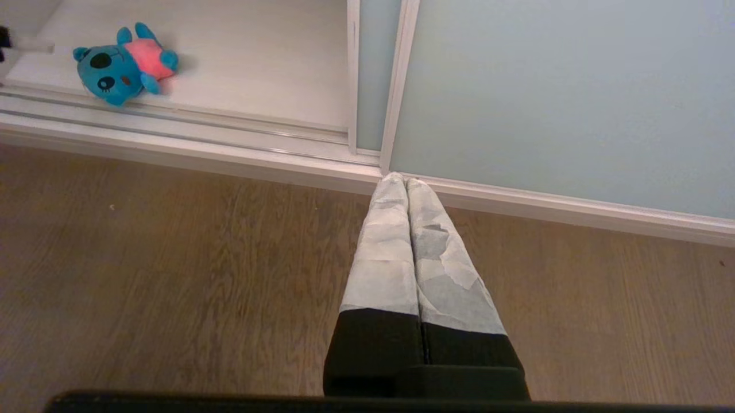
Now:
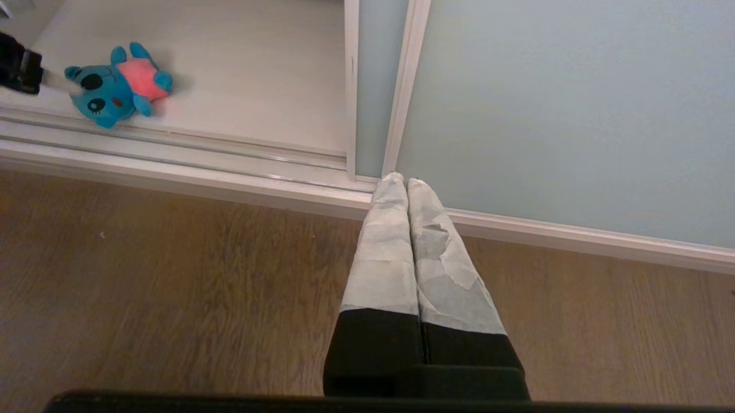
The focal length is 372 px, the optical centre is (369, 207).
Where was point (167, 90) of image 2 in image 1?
[173, 69]
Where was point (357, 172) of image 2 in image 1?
[358, 146]
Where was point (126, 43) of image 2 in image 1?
[131, 23]
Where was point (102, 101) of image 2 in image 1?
[111, 79]
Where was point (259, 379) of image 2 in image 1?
[264, 342]
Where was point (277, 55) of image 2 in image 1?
[280, 36]
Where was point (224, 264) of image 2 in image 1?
[230, 235]
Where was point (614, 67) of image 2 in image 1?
[598, 24]
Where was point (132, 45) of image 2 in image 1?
[137, 25]
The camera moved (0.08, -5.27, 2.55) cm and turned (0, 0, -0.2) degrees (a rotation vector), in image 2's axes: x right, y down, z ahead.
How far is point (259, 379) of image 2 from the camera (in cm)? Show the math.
Same point in image 1: (264, 342)
Lens distortion: small
Corrected for the turn = (264, 342) rotated by (0, 0, 0.2) degrees = (264, 342)
Shift in y = 342 - 379 = -37 px
Pixels from centre = 342 - 207 = 135 px
Depth = (focal length × move down - pixels from centre × move ahead) / shift = (372 × (-5.27) - 135 × 2.55) / (-37) = (-1960.44 - 344.25) / (-37) = -2304.69 / (-37) = 62.3 cm
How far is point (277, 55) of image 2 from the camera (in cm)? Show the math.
Same point in image 1: (280, 36)
Lens distortion: small
Corrected for the turn = (280, 36) rotated by (0, 0, 0.2) degrees = (281, 36)
Shift in y = 36 - 55 = -19 px
Pixels from centre = 36 - 207 = -171 px
Depth = (focal length × move down - pixels from centre × move ahead) / shift = (372 × (-5.27) - (-171) × 2.55) / (-19) = (-1960.44 - (-436.05)) / (-19) = -1524.39 / (-19) = 80.2 cm
